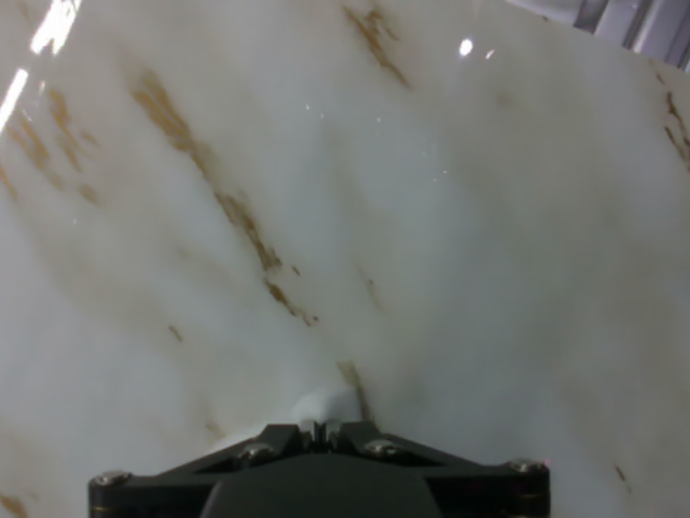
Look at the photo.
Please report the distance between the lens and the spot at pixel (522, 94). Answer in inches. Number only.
10.8
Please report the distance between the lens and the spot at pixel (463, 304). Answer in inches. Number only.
10.8
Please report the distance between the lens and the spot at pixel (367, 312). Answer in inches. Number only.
10.8
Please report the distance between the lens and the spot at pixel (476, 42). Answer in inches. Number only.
10.8
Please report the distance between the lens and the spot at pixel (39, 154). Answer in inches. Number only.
11.0
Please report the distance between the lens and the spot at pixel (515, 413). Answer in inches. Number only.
10.7
